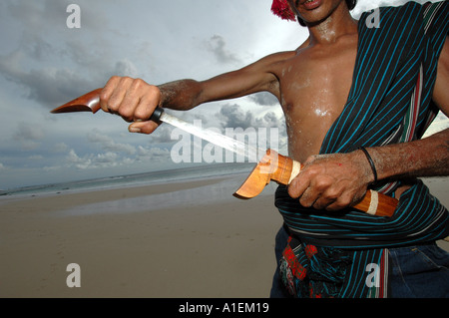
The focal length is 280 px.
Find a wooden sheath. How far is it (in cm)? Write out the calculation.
Location: (290, 169)
Endpoints: (252, 171), (396, 205)
Size in the image = sqrt((396 - 252)**2 + (205 - 171)**2) = 148 px
Real size ~ 23.5 cm
Depth = focal length * real size / size in the image = 280 * 23.5 / 148 = 44.5 cm
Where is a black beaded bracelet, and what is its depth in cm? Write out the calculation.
Location: (370, 162)
Endpoints: (363, 147), (376, 180)
Size in the image = sqrt((376 - 363)**2 + (180 - 147)**2) = 35 px
Real size ~ 5.7 cm
Depth = focal length * real size / size in the image = 280 * 5.7 / 35 = 45.6 cm
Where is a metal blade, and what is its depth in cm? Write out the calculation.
Location: (215, 138)
Endpoints: (161, 116), (261, 156)
Size in the image = sqrt((261 - 161)**2 + (156 - 116)**2) = 108 px
Real size ~ 18.3 cm
Depth = focal length * real size / size in the image = 280 * 18.3 / 108 = 47.4 cm
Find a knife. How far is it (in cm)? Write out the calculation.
Location: (263, 166)
Endpoints: (78, 98), (392, 211)
Size in the image = sqrt((392 - 78)**2 + (211 - 98)**2) = 334 px
Real size ~ 53.6 cm
Depth = focal length * real size / size in the image = 280 * 53.6 / 334 = 44.9 cm
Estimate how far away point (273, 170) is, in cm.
44.1
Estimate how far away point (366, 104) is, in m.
0.517
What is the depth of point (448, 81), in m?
0.494
